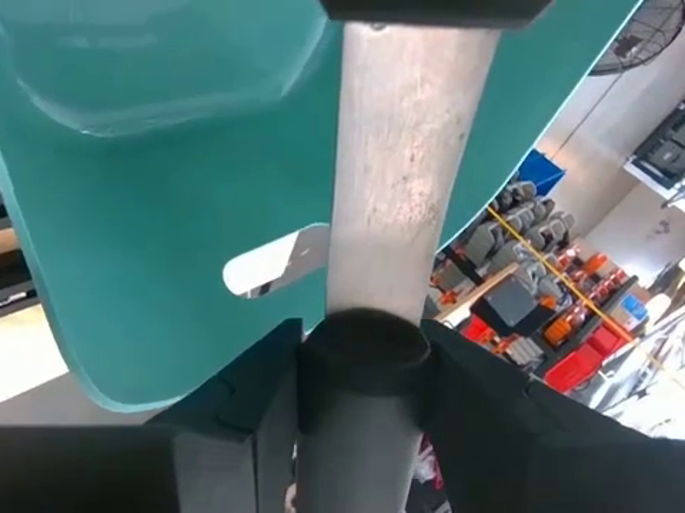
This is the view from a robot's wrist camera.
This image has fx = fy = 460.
Q1. Which sits closer to the camera, the ladle at (403, 157) or the spot at (183, 288), in this frame?
A1. the ladle at (403, 157)

Q2. distance from camera to the spot at (597, 151) in centimeters?
A2. 450.0 cm

Q3. The spot at (84, 20) closer than the spot at (433, 384)?
A3. no

Q4. Roughly how much farther back than the spot at (82, 371) is the spot at (270, 73) in centimeters?
A4. 11.2 cm

Q5. How far is it from the spot at (183, 288) over to the ladle at (403, 157) in centimeters?
A5. 11.2 cm

Q6. So how far away from us is the spot at (510, 93) in this picture in centimeters?
A6. 18.8 cm

Q7. I want to know how far the spot at (82, 371) is from the spot at (510, 93). Measure in centimeters.
A7. 17.9 cm

